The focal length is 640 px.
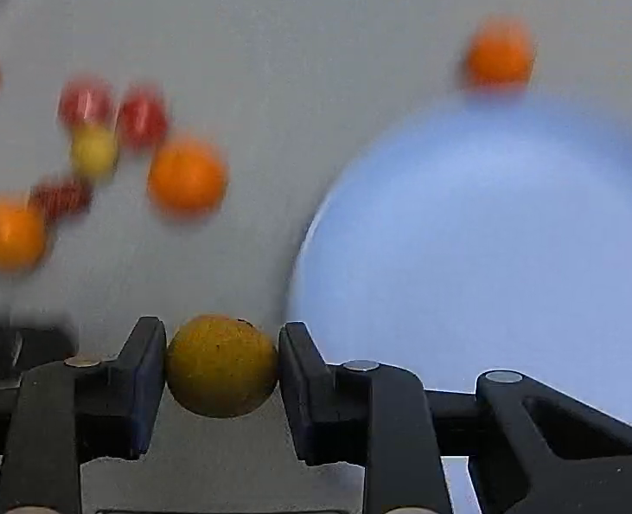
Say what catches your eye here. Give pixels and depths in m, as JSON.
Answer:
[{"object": "small yellowish round fruit", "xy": [223, 364], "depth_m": 0.123}, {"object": "pale blue plate", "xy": [524, 263], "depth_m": 0.282}, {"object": "orange fruit", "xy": [500, 55], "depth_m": 0.323}]

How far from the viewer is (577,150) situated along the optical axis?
290mm

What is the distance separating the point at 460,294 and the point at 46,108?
0.265m

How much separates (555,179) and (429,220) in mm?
66

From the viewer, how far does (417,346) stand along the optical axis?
268mm

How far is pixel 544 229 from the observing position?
28.8 centimetres

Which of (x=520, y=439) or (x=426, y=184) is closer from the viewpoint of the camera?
(x=520, y=439)

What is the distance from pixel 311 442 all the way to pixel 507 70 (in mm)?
276

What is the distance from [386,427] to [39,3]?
17.54 inches

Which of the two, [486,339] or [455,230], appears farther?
[455,230]

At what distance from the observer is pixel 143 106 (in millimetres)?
321

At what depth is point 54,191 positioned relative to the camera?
0.308 m

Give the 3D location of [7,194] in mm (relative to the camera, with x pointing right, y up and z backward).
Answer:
(-171, 33, -331)

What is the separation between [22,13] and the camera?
41.3 cm

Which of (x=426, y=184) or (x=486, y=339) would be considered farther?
(x=426, y=184)

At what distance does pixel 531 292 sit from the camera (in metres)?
0.276

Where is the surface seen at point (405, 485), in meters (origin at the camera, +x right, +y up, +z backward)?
(0.011, -0.026, -0.070)

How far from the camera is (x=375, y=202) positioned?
292mm
